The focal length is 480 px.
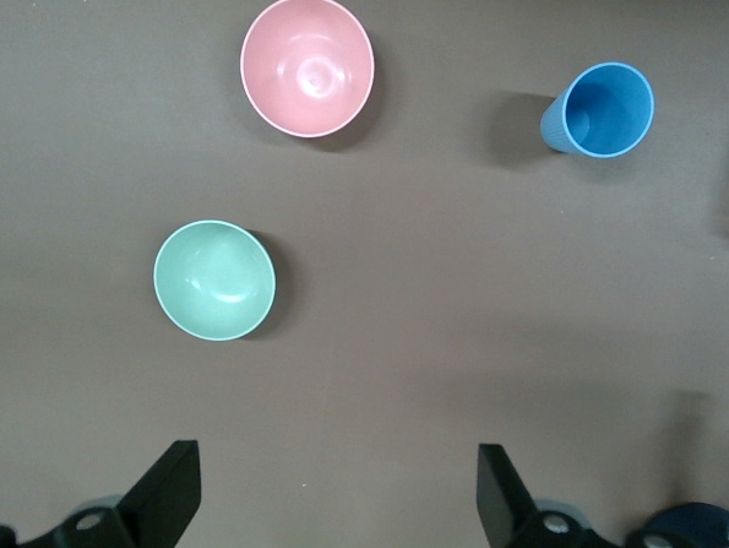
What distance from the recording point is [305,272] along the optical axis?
1.875 ft

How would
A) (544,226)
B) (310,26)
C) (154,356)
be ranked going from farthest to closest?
(154,356) > (544,226) > (310,26)

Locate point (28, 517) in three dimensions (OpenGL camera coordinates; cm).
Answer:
(-45.9, -33.4, -64.8)

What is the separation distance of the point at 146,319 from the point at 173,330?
3.6cm

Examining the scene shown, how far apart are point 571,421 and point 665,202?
0.285 m

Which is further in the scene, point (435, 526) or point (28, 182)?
point (435, 526)

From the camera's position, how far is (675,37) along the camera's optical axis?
506mm

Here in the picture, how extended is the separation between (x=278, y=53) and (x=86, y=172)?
0.268m

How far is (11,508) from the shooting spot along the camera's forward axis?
646mm

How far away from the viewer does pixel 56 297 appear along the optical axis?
592 mm

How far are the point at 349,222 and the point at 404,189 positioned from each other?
7.5cm

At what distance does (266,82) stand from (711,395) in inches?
25.35

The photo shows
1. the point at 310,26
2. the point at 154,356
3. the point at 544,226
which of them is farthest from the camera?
the point at 154,356

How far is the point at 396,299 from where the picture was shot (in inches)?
22.46

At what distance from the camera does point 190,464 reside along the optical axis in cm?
14.4

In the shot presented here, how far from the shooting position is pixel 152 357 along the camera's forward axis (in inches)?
23.62

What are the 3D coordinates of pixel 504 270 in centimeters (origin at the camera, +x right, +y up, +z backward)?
(16.5, 0.4, -55.8)

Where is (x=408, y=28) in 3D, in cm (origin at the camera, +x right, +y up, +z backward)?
(4.8, 26.8, -51.9)

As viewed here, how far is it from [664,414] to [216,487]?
58.5 cm

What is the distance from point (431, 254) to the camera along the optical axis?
559 mm

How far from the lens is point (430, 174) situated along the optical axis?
0.544 metres

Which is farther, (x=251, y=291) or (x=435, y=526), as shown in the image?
(x=435, y=526)
